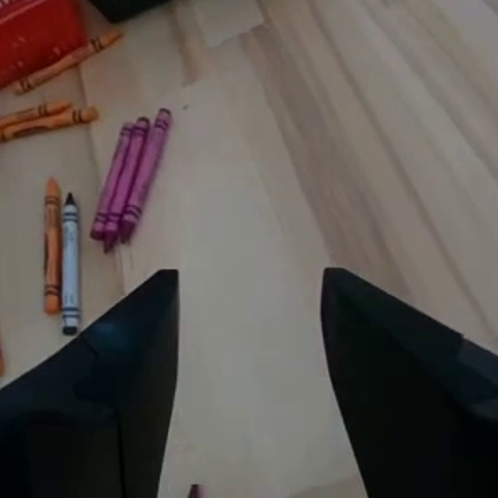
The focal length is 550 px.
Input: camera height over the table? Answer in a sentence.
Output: It's 0.258 metres up.
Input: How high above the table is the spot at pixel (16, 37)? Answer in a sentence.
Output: Its height is 0.037 metres.
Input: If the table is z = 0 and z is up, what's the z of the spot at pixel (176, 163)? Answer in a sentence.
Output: Its height is 0.000 metres.
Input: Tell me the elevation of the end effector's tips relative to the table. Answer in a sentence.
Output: The drop is 0.156 metres.
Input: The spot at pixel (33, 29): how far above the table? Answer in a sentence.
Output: Its height is 0.038 metres.
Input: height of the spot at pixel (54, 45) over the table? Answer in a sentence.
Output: It's 0.016 metres up.
